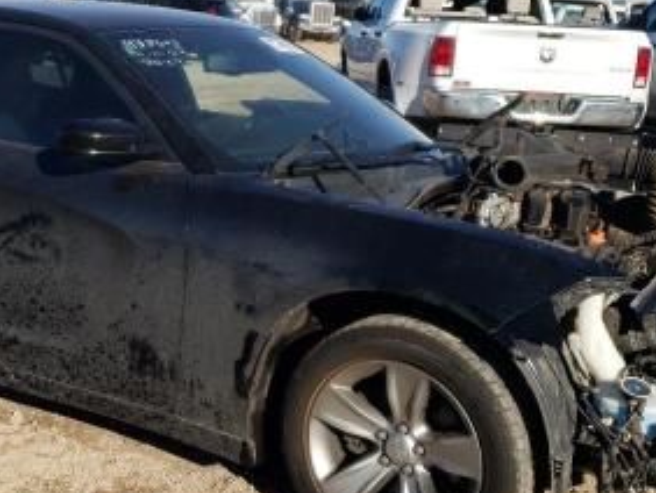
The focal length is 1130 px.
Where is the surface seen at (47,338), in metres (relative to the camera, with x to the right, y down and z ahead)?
(-0.95, 0.31, 3.73)

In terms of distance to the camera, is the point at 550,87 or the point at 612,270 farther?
the point at 550,87

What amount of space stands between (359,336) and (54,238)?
1.12m

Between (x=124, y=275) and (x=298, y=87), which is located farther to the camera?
(x=298, y=87)

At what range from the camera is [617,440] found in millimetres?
3193

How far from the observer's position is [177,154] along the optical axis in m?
3.64

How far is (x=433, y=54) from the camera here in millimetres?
9202

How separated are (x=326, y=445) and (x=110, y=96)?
1.39 m

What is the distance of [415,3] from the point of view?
1185 centimetres

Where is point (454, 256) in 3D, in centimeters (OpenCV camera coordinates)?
(35, 3, 321)

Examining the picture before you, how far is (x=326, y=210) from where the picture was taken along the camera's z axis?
11.2 ft

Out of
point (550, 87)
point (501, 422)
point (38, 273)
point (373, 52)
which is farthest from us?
point (373, 52)

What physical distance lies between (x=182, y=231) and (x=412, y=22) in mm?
7865

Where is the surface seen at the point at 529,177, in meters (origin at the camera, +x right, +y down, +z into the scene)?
(0.72, -0.25, 4.27)

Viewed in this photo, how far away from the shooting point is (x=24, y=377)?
12.5 feet

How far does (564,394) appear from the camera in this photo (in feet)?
10.4

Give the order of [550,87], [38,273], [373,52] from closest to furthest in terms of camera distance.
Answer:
[38,273], [550,87], [373,52]

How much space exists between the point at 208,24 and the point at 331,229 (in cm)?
152

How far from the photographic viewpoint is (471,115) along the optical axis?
725 centimetres

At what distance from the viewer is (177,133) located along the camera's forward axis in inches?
145

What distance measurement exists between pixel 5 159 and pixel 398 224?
1.44m

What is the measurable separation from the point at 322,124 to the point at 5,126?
1150 mm
